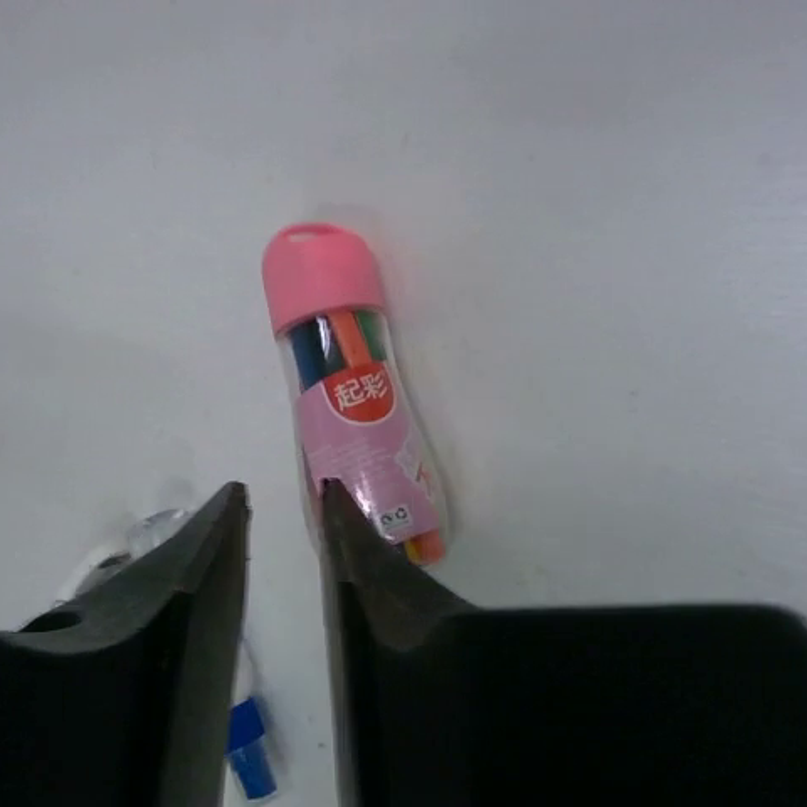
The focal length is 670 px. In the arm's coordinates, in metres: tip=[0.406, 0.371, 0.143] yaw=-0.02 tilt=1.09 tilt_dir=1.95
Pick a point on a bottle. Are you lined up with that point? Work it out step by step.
Bottle: at (358, 432)
Going straight down, the gripper lands at: (485, 479)
Gap right in the picture ≈ -0.029 m
Gap up in the picture ≈ 0.017 m
Picture right, in the arm's axes = (cos(yaw), sin(yaw)) = (cos(-0.02), sin(-0.02)) = (1.000, -0.020)
Picture up, in the arm's axes = (-sin(yaw), cos(yaw)) = (0.020, 1.000)
Move = gap right × picture right + gap up × picture up = -0.029 × (1.000, -0.020) + 0.017 × (0.020, 1.000) = (-0.029, 0.018) m
Target = tip + move = (0.406, 0.371) + (-0.029, 0.018) = (0.377, 0.389) m
Distance to move = √((-0.029)² + 0.018²) = 0.034 m
Lined up (within 0.02 m)? 0.034 ≥ 0.02, so no
